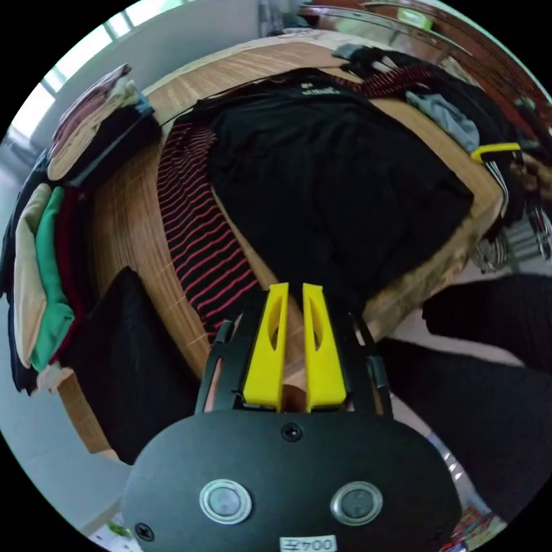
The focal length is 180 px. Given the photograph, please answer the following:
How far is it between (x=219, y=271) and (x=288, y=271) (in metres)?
0.127

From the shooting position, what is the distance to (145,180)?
0.444 meters

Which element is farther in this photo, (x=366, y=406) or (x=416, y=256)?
(x=416, y=256)

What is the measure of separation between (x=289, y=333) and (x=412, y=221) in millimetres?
333

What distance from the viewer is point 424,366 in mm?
315

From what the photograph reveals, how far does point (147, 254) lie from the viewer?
38.4 cm

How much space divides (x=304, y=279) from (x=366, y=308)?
122 mm

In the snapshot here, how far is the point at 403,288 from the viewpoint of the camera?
0.285m

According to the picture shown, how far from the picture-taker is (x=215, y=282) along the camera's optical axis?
323 millimetres

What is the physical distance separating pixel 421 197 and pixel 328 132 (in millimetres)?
277

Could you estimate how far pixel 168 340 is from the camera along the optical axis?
31.3 centimetres

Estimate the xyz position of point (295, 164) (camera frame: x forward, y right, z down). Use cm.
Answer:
(36.6, 3.8, -24.8)

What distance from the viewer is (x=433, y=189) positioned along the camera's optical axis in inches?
11.98

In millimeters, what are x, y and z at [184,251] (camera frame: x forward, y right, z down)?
(350, -187, -51)

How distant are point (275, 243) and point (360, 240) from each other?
15.6 cm

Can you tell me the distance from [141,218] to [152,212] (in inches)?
1.65

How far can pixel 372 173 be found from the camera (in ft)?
1.100

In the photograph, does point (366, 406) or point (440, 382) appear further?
point (440, 382)

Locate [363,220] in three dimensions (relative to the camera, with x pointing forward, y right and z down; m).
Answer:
(0.318, 0.166, -0.109)

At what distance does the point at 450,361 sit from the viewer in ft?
0.837
